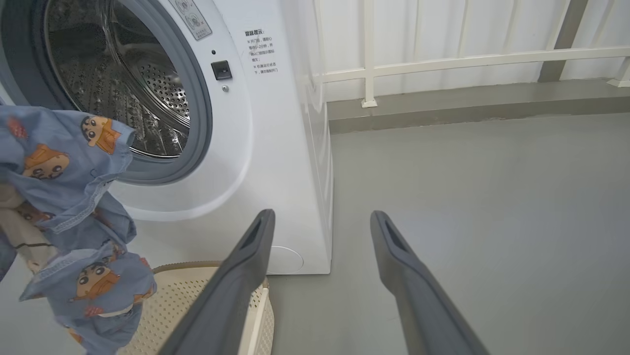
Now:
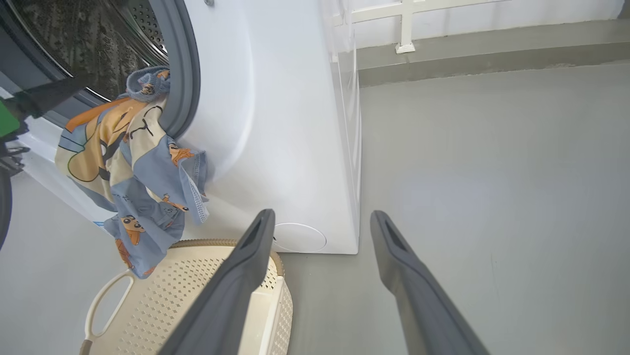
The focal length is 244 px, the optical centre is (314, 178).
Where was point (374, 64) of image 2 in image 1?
[343, 116]
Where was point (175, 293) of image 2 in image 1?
[165, 315]
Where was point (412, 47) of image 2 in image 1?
[375, 103]
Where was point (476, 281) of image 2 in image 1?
hidden
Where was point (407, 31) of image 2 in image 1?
[370, 90]
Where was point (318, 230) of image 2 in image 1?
[296, 253]
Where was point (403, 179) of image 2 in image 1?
[368, 211]
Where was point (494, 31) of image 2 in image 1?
[441, 91]
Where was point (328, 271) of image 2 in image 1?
[304, 291]
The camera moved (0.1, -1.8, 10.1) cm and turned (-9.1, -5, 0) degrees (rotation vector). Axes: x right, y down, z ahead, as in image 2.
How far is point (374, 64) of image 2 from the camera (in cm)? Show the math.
Match in image 1: (343, 116)
Lens distortion: small
Without the rotation = (343, 116) rotated by (9.1, 5, 0) degrees = (367, 71)
Parallax in x = 367 - 374 = -7 px, too small to triangulate
Depth ~ 89.2 cm
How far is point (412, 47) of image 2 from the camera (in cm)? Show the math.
Match in image 1: (375, 103)
Lens distortion: small
Without the rotation = (375, 103) rotated by (9.1, 5, 0) degrees = (403, 55)
Parallax in x = 403 - 412 = -9 px, too small to triangulate
Depth ~ 89.8 cm
